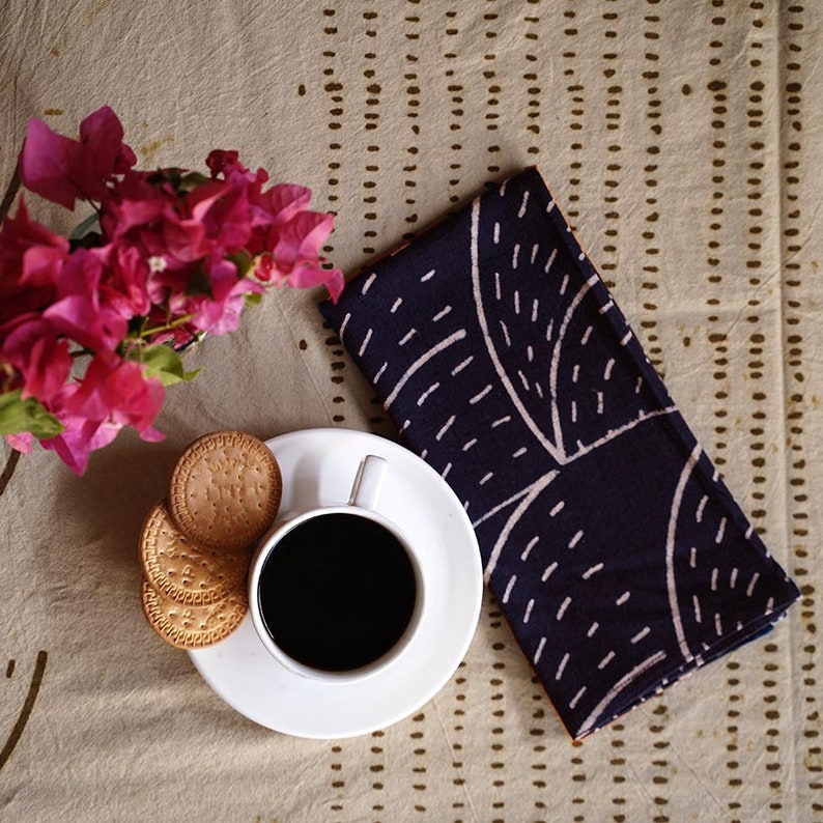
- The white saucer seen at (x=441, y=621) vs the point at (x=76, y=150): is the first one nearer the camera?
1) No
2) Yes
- 1
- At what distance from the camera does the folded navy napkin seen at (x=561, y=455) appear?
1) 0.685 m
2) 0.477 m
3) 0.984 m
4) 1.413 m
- 1
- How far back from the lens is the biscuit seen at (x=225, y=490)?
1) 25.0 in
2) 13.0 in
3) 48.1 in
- 1
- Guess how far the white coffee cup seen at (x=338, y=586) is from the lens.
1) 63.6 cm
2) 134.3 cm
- 1
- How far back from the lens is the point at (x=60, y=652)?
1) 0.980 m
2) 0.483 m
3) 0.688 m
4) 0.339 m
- 3
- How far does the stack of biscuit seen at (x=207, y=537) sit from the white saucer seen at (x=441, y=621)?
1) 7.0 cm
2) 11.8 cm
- 2
